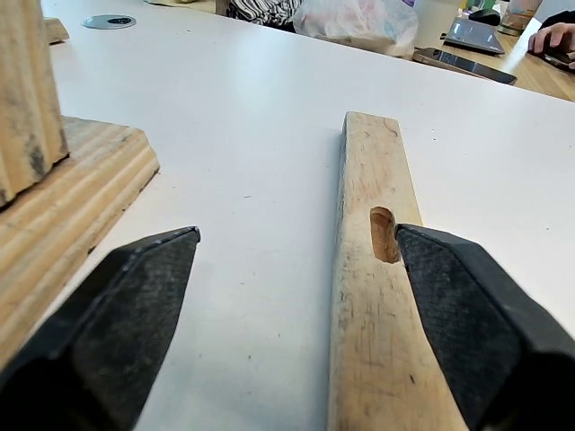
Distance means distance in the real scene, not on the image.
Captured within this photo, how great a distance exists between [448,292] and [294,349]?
2.36 inches

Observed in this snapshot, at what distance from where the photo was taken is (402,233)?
0.09 meters

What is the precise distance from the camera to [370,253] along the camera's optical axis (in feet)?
0.38

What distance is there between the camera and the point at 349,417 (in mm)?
76

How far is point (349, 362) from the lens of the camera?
0.280 ft

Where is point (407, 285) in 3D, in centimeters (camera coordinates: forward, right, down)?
(10.3, 4.3, 2.3)

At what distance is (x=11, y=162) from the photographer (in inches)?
3.68

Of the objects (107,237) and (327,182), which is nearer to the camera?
(107,237)

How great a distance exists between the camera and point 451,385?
0.07 m

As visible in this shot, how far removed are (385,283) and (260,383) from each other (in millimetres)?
58

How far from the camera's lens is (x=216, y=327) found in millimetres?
105

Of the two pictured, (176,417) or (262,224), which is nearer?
(176,417)

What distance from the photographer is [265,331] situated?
0.348 feet

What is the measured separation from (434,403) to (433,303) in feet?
0.10

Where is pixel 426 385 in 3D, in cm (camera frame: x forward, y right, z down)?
(8.1, 4.0, 4.8)

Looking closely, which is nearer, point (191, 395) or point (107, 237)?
point (191, 395)

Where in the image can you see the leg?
(377, 295)

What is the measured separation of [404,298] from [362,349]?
0.084 feet
